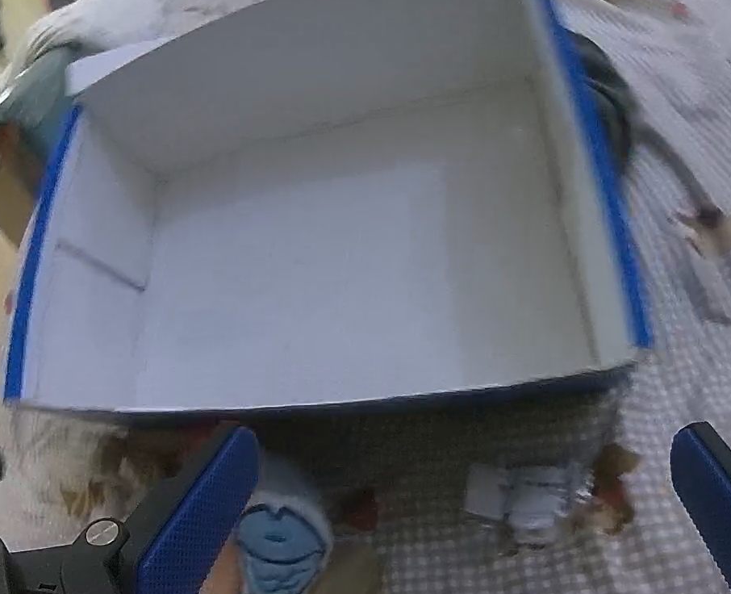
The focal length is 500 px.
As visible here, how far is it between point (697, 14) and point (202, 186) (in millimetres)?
536

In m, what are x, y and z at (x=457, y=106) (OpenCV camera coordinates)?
(0.062, -0.137, 0.333)

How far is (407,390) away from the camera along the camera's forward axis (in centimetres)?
27.8

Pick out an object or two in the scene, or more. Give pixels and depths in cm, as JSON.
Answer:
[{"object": "light blue sock", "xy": [283, 558], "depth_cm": 19.1}]

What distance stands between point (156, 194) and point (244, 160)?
0.316 feet

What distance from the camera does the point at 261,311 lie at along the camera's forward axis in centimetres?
33.4

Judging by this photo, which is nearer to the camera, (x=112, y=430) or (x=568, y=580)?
(x=568, y=580)

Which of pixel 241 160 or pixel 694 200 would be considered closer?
pixel 694 200

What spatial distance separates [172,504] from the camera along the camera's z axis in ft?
0.274

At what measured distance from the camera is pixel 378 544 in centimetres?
23.3

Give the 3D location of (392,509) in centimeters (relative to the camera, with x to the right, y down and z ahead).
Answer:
(1.1, 11.1, 24.3)

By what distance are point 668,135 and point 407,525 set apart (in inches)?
12.59

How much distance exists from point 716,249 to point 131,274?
42.9 centimetres

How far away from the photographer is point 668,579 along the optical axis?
0.498 feet

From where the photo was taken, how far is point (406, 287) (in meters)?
0.302

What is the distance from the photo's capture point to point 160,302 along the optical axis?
1.238 ft

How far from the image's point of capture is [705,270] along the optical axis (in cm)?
25.1

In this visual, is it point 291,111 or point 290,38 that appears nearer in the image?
point 290,38
